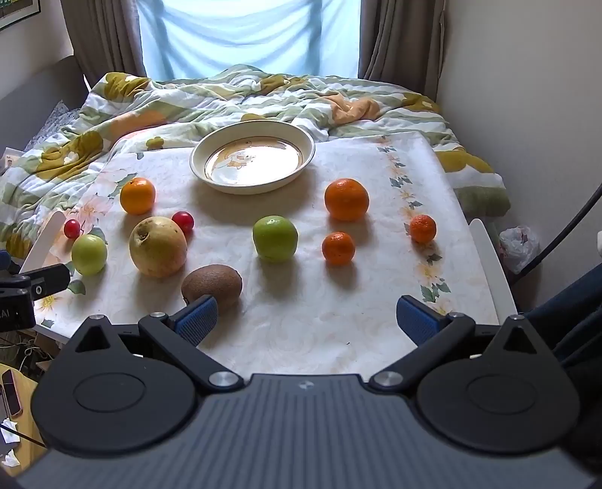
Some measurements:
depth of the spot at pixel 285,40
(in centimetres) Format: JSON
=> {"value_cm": 132.5}
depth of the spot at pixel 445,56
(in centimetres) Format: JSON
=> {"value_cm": 108.5}
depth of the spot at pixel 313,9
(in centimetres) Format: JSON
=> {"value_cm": 118.8}
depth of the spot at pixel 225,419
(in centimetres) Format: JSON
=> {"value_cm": 4.4}
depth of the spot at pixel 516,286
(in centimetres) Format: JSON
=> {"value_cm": 72.3}
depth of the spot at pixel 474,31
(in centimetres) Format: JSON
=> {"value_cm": 78.2}
